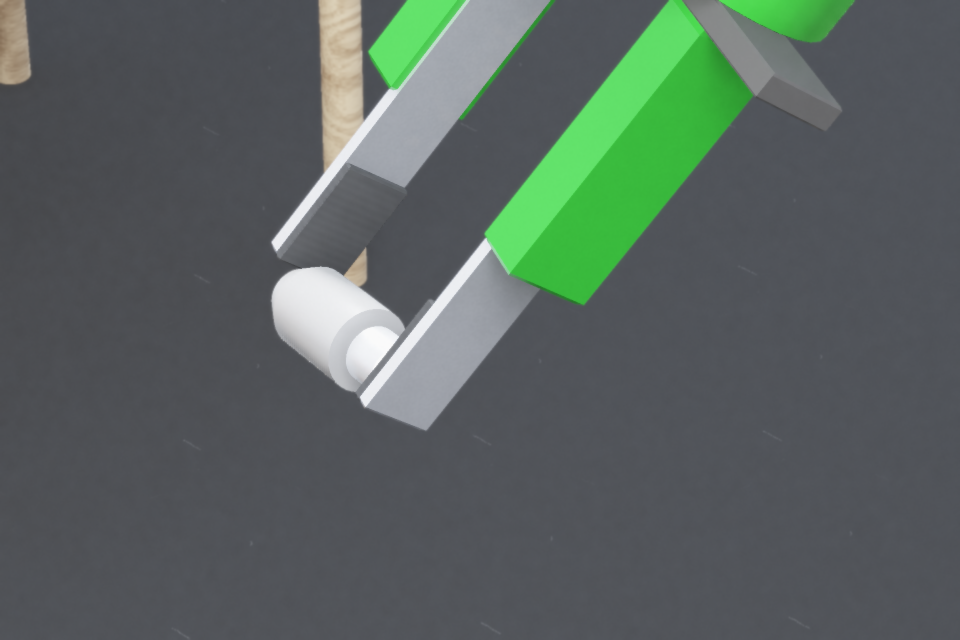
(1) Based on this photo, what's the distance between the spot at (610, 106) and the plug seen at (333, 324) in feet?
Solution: About 0.3 feet.
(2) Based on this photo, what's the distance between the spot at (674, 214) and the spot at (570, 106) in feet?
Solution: About 0.5 feet.
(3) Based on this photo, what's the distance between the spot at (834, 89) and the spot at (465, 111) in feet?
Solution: About 6.9 feet.
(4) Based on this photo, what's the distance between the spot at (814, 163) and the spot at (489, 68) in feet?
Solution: About 6.6 feet.
